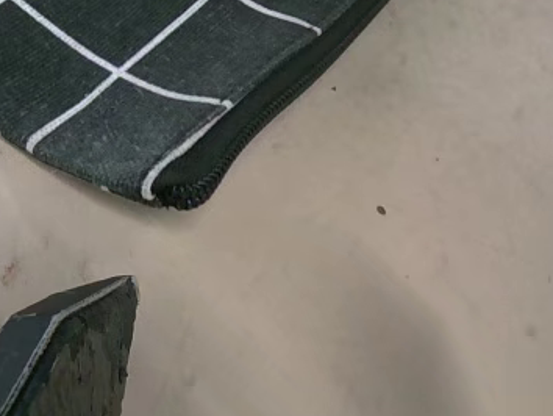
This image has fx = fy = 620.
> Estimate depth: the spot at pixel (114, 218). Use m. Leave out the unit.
0.124
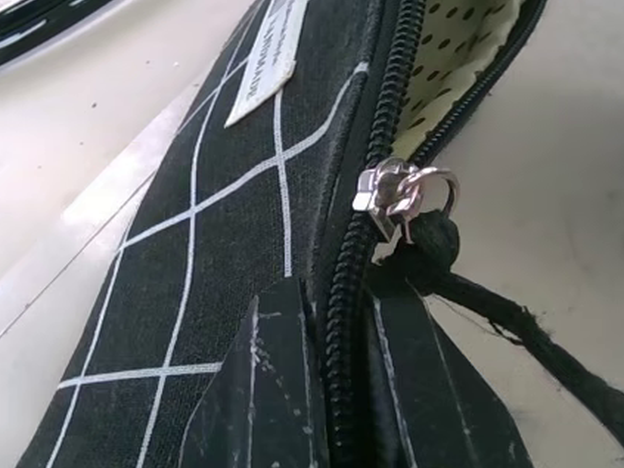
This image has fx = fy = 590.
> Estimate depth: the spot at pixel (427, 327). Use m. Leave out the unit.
0.073
